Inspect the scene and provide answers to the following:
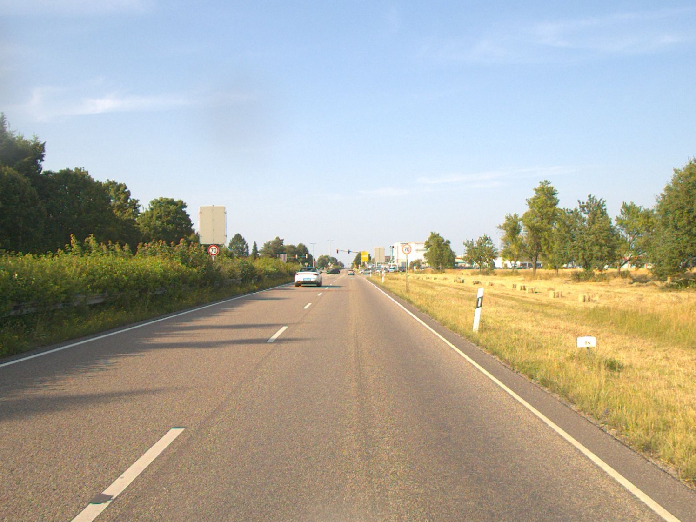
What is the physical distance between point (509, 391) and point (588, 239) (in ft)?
195

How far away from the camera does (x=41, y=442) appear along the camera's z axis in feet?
21.6

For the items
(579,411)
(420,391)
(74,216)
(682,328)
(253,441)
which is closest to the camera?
(253,441)

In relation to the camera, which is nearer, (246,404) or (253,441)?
(253,441)

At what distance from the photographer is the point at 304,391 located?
917cm

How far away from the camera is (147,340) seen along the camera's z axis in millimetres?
15298

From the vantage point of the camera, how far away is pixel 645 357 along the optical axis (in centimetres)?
1369

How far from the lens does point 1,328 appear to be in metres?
14.1

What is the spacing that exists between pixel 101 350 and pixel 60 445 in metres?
7.42

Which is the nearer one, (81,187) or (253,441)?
(253,441)

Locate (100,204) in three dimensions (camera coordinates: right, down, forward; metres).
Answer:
(-23.09, -5.02, 70.78)

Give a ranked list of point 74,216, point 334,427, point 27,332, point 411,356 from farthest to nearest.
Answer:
point 74,216, point 27,332, point 411,356, point 334,427

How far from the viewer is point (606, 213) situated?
79372 mm

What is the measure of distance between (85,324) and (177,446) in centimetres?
1071

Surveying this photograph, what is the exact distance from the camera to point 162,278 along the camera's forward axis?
24961mm

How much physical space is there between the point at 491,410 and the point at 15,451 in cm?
459

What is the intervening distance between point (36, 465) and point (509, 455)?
3.68 meters

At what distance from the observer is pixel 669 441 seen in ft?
22.0

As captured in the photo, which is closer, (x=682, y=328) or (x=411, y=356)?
(x=411, y=356)

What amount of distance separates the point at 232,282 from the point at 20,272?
83.7ft

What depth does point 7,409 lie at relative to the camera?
803 centimetres

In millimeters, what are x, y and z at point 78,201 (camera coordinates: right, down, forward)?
(-24593, -5214, 69242)

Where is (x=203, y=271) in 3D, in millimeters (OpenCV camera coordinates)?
(-6102, 419, 31789)
